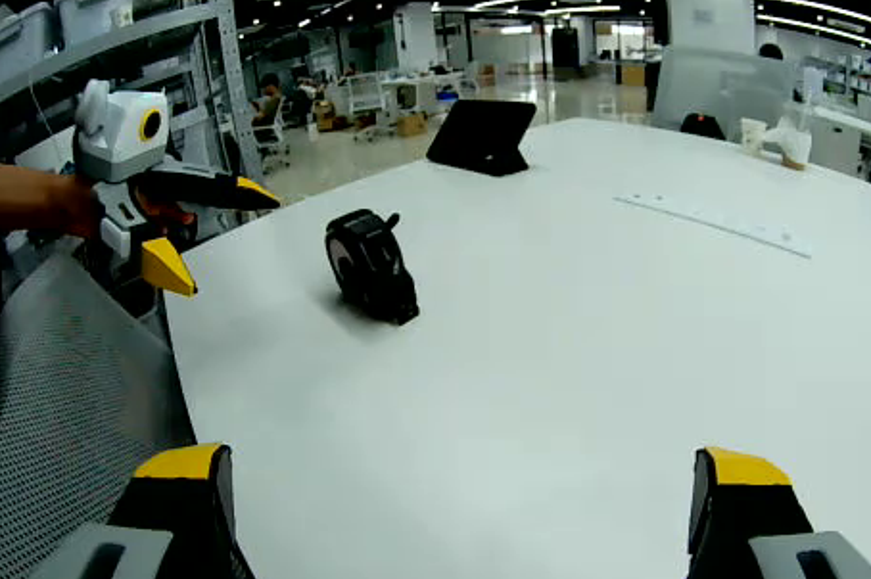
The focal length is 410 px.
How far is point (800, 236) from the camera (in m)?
0.404
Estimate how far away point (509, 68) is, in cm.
476.7
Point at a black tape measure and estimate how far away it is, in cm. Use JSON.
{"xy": [363, 248], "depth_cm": 33.4}
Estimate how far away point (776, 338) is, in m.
0.264
